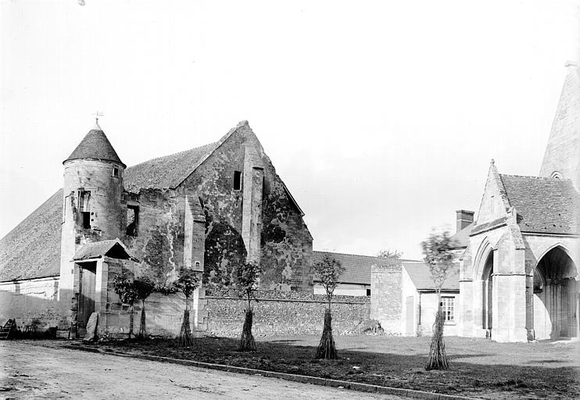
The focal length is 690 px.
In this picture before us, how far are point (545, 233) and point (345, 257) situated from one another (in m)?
30.4

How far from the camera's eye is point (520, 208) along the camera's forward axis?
38.6 meters

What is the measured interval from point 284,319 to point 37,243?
16813 mm

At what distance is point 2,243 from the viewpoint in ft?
165

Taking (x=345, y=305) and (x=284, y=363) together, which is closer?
(x=284, y=363)

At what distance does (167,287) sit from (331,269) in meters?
11.2

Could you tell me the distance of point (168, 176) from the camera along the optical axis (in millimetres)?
43312

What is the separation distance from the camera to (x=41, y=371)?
53.0 ft

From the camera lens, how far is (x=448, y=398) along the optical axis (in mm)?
13500

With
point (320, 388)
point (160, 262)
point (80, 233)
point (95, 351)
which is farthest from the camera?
point (160, 262)

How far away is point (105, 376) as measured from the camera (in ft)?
51.2

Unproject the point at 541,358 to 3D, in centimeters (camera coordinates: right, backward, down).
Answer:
(910, -2517, 573)

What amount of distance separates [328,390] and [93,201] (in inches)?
865

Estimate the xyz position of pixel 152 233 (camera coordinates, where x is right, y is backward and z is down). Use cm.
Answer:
(-767, -3862, 189)

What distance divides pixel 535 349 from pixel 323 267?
11.7m

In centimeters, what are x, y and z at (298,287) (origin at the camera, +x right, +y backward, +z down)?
(53, -4519, 567)

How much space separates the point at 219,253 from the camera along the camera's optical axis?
4194 cm

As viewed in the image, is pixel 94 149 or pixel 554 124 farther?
pixel 554 124

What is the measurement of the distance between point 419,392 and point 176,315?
2073 cm

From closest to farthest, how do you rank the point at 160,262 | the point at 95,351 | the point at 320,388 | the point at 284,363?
the point at 320,388
the point at 284,363
the point at 95,351
the point at 160,262

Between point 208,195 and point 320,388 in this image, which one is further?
point 208,195

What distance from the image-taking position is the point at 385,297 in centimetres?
4766

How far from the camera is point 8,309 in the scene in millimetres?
39375
